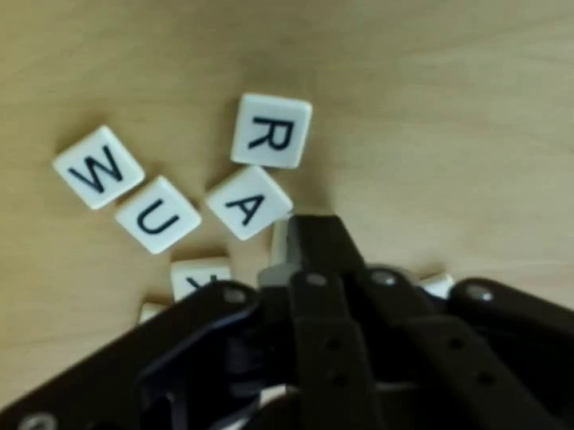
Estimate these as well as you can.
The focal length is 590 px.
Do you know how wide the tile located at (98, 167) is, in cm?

1.9 cm

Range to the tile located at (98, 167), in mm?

158 mm

